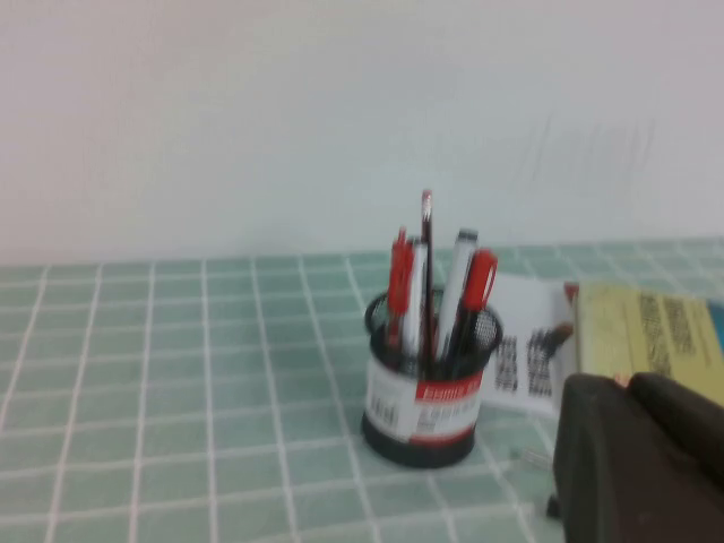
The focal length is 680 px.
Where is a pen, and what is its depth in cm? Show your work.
Pixel: (466, 243)
Edge pixels: (437, 360), (469, 231)
Span in the image = √((469 − 437)² + (360 − 231)²) = 133 px
True span ≈ 8.8 cm
Distance from the camera = focal length × true span ÷ span in the image = 680 × 8.8 ÷ 133 = 45.0 cm
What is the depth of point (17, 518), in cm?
40.8
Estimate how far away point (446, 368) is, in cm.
42.8
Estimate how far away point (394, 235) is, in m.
0.721
